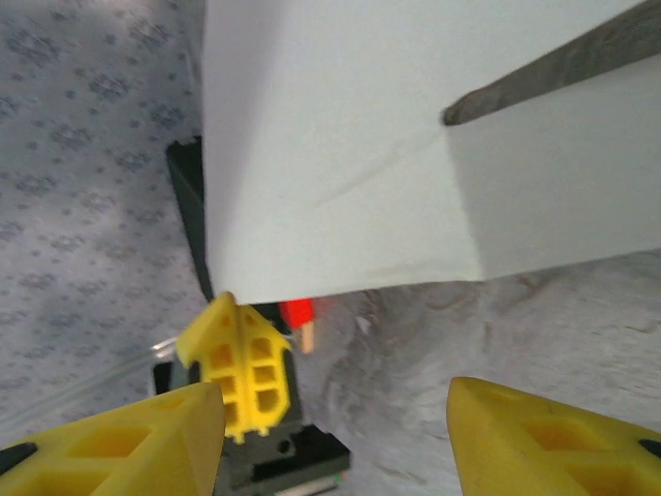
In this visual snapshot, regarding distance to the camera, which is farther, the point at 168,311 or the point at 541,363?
the point at 168,311

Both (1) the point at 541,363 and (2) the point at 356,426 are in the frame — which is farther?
(2) the point at 356,426

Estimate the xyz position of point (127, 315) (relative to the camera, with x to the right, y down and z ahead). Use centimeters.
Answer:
(-42.0, 13.8, 82.4)

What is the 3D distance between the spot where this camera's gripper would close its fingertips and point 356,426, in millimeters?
442

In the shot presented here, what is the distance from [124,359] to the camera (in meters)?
0.900

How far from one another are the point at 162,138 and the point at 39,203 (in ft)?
0.644

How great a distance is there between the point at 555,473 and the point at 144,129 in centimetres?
65.4

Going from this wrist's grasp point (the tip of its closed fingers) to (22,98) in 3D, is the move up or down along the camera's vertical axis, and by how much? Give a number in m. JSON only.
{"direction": "up", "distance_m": 0.218}

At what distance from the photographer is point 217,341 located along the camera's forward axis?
18.2 centimetres

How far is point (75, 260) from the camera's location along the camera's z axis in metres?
0.673

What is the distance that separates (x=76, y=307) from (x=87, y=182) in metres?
0.270

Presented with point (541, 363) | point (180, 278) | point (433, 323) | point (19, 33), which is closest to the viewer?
point (541, 363)

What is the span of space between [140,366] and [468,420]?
0.975 metres

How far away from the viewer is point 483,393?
0.268 feet

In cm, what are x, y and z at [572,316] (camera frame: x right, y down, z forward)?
(11.2, 3.2, 18.6)

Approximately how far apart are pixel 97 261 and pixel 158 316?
0.222m

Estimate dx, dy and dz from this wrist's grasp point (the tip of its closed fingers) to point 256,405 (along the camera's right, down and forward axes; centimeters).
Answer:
(-3.5, 3.6, 8.8)

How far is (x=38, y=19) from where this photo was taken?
0.447 metres

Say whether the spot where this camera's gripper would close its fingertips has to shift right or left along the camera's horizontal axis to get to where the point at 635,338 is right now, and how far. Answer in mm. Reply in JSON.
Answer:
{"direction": "right", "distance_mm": 124}

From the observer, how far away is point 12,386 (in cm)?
77.1

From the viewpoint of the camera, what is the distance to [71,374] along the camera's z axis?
842mm

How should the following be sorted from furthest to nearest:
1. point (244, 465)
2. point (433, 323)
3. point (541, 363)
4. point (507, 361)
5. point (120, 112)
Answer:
point (120, 112) > point (433, 323) > point (507, 361) > point (541, 363) > point (244, 465)

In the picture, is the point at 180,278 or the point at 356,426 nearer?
the point at 356,426

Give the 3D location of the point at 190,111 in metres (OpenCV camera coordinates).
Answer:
(-0.216, -0.210, 0.614)

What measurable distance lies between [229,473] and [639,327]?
18.1cm

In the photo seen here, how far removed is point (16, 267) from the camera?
62.1 centimetres

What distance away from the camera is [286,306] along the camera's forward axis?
1.481 ft
